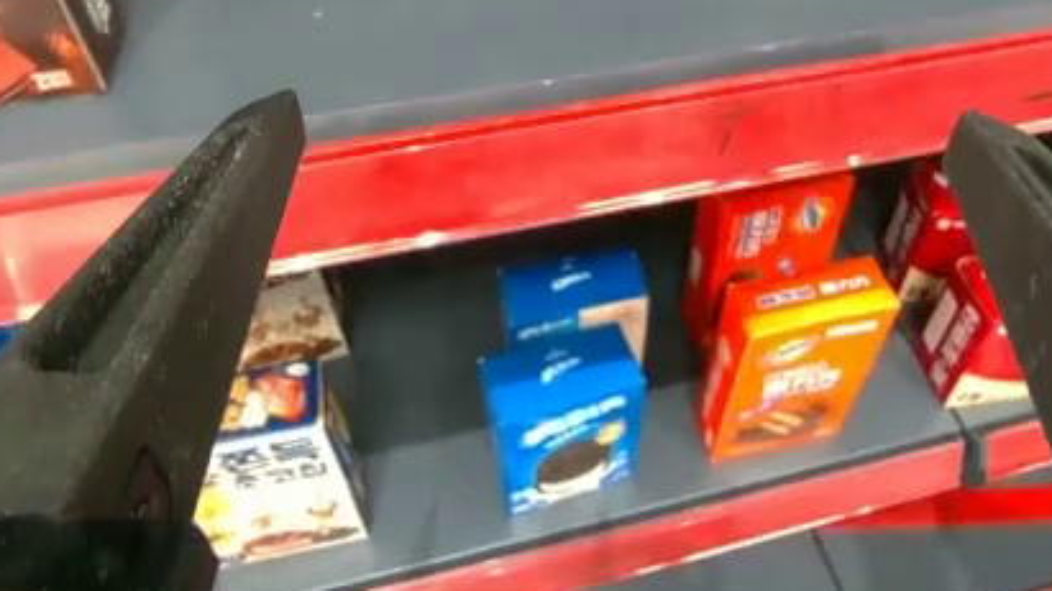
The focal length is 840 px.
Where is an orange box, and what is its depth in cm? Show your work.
Pixel: (804, 323)
Endpoints: (706, 376), (884, 339)
Size in the image = √((884 − 706)² + (376 − 339)²) = 182 px
Real size ≈ 10.9 cm
Distance from the camera = focal length × real size / size in the image = 840 × 10.9 / 182 = 50.3 cm
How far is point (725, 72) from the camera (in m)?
0.289
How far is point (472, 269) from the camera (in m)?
0.670
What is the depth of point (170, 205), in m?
0.095
